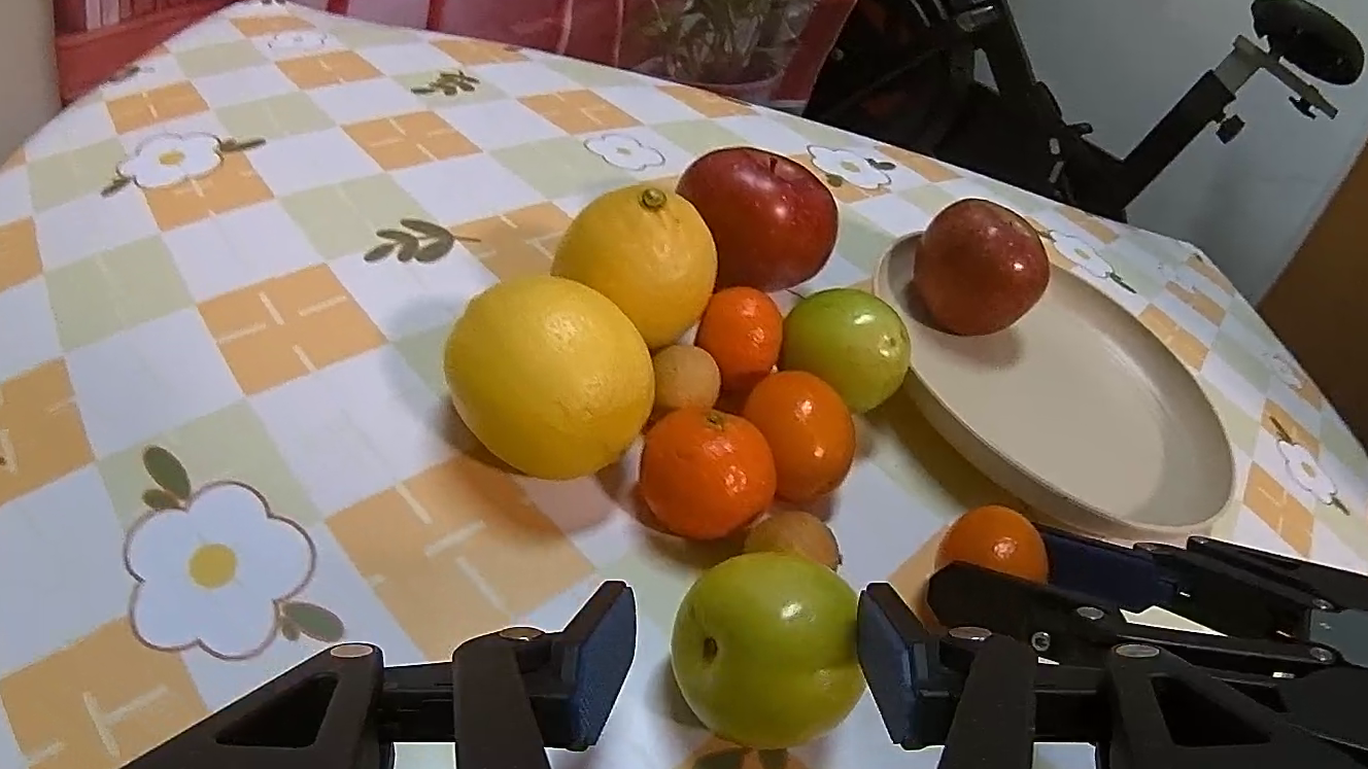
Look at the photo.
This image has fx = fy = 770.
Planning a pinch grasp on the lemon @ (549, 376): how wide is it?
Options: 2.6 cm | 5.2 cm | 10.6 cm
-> 5.2 cm
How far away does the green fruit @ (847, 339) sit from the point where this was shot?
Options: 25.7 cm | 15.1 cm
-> 25.7 cm
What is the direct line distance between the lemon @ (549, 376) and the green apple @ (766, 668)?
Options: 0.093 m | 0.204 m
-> 0.093 m
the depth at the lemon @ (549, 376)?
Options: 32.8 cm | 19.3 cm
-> 19.3 cm
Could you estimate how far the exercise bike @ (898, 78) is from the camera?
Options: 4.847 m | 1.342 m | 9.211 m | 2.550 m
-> 1.342 m
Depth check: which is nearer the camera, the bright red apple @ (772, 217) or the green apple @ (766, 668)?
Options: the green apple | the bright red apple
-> the green apple
